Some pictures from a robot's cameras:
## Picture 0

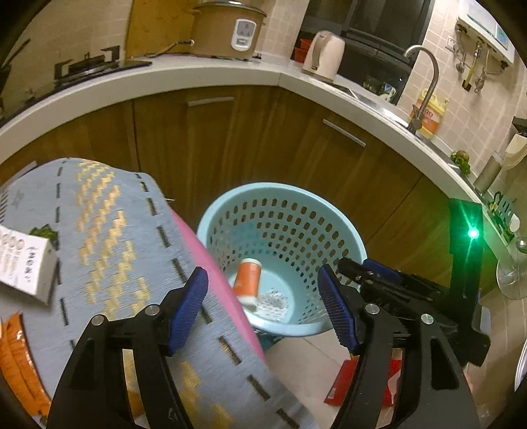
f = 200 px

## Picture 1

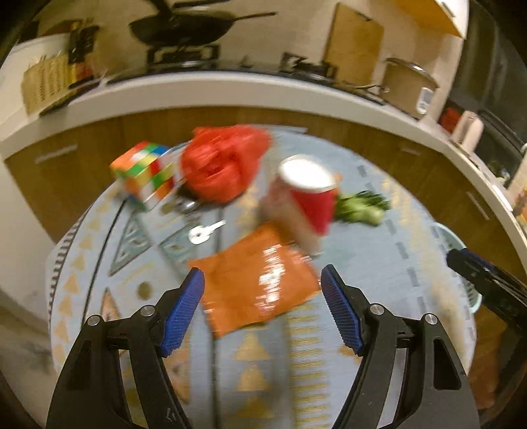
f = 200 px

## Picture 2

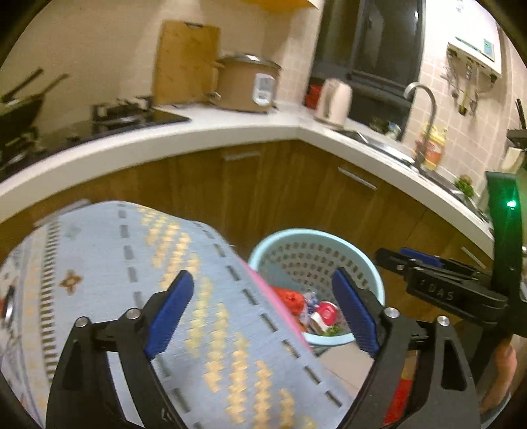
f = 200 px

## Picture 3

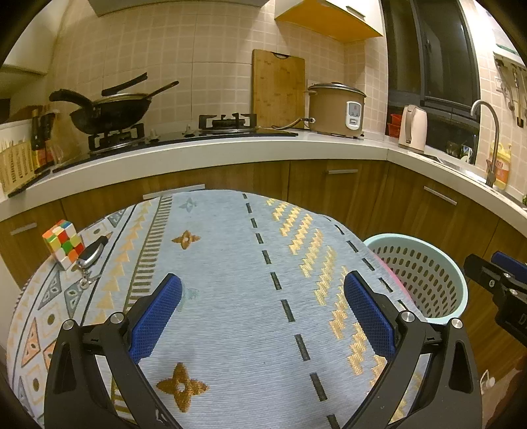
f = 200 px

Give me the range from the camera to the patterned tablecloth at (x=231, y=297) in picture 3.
roughly 7.6 inches
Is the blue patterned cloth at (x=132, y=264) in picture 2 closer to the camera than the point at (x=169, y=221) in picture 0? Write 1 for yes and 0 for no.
0
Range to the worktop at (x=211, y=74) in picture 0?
roughly 14.5 inches
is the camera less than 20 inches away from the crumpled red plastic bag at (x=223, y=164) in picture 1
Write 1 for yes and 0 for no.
1
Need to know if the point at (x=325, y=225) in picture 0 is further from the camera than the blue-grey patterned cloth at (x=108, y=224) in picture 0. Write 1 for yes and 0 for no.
1
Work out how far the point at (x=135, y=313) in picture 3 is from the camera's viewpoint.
roughly 2.6 inches
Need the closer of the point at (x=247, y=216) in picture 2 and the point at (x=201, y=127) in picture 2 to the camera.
the point at (x=201, y=127) in picture 2
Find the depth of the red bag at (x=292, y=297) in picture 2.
roughly 16.9 inches
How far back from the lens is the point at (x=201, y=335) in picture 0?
roughly 5.3 inches
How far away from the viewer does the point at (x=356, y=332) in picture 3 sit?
roughly 6.0 inches
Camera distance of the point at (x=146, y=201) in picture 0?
roughly 7.7 inches
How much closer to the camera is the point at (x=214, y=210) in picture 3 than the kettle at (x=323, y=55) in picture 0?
10.6 inches
